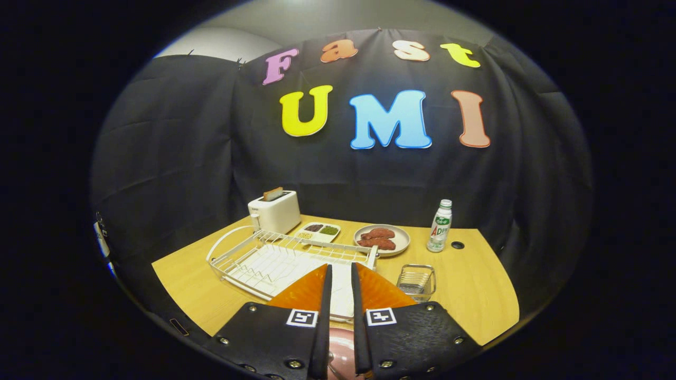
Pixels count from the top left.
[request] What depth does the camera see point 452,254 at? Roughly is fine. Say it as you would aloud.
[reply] four hundred fifty-eight millimetres
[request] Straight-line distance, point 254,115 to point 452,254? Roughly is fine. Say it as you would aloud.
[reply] one thousand two hundred sixty-seven millimetres
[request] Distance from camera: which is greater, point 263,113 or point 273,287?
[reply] point 263,113
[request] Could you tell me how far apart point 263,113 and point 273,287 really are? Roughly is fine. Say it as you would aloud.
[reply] one thousand millimetres
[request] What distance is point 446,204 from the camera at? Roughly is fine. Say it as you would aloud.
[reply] four hundred forty-seven millimetres
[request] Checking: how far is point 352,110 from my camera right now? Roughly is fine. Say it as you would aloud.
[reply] six hundred eighty-eight millimetres
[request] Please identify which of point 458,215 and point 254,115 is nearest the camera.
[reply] point 458,215
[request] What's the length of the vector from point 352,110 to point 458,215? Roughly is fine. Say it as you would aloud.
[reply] seven hundred fourteen millimetres
